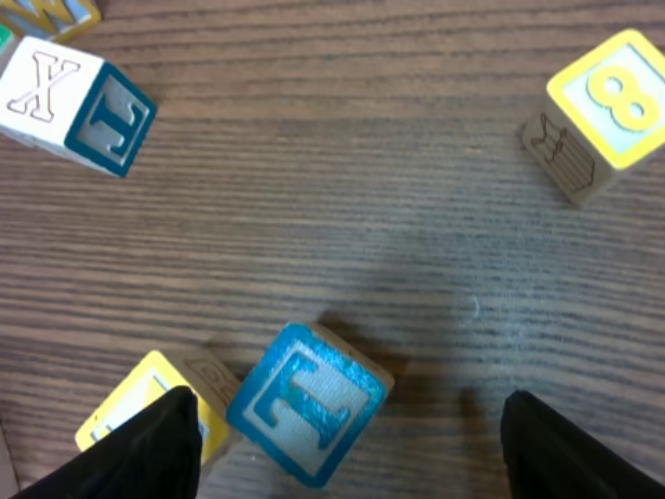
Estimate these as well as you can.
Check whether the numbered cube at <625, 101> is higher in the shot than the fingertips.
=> yes
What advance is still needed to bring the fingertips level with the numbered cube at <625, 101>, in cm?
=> around 4.1 centimeters
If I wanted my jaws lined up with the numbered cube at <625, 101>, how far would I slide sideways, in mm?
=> 63 millimeters to the right
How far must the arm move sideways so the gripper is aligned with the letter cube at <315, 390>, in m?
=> 0.010 meters to the left
